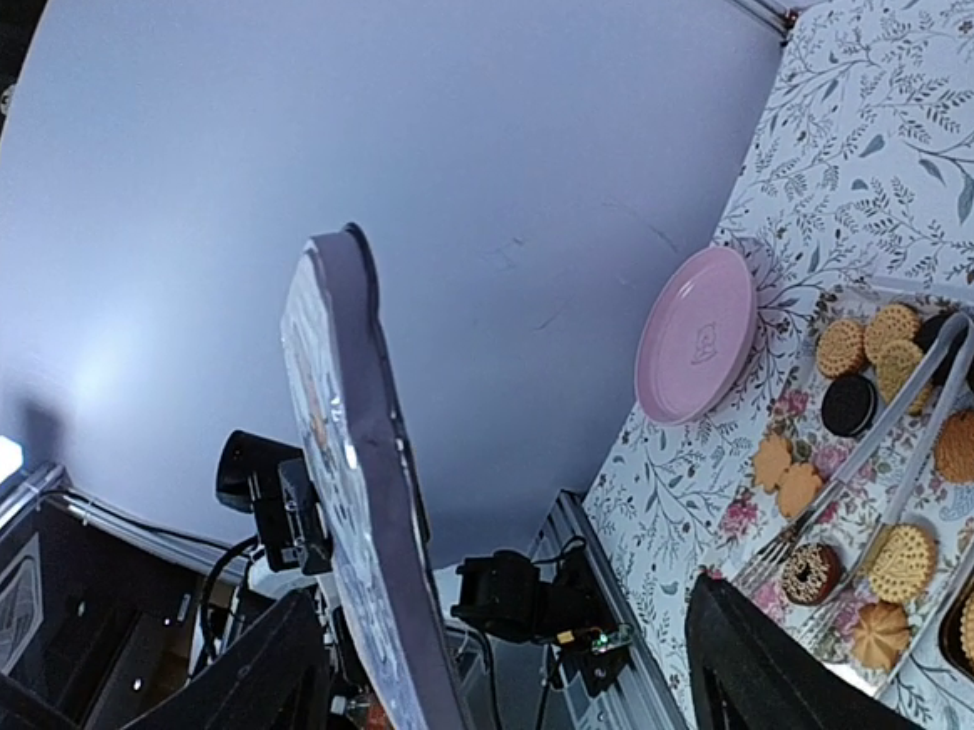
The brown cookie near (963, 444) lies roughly 12.2 inches from the fingertips.
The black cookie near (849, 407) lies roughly 13.8 inches from the fingertips.
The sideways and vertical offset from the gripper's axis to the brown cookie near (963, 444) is 10.5 inches to the right and 3.2 inches down.
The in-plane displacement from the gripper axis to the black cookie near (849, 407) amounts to 9.6 inches to the right and 4.4 inches down.
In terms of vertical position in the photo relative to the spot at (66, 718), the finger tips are further up.
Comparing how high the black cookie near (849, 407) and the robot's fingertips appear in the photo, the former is higher.
